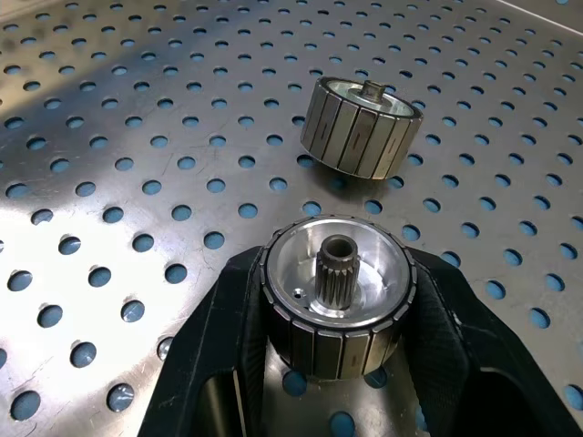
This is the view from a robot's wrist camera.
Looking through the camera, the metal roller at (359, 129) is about 11 cm away.
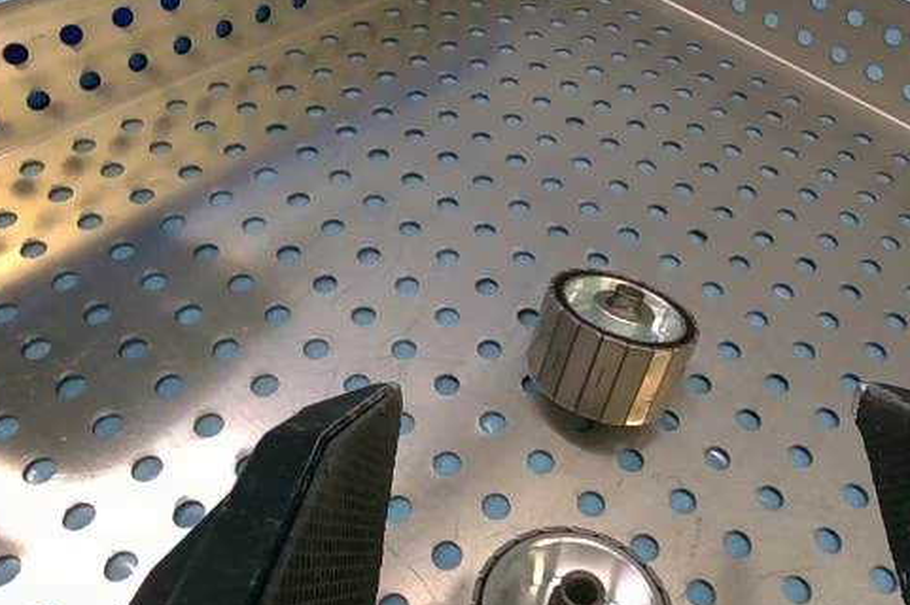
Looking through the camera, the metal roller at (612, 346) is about 16 cm away.
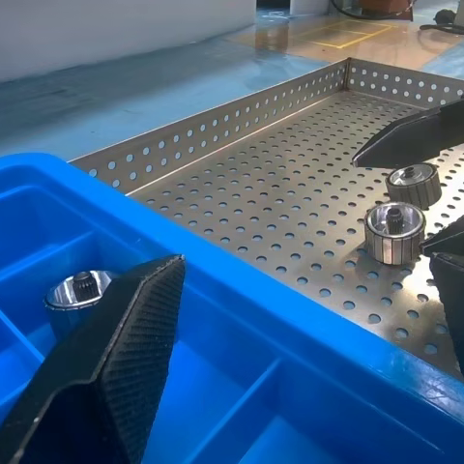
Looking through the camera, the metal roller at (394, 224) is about 23 cm away.
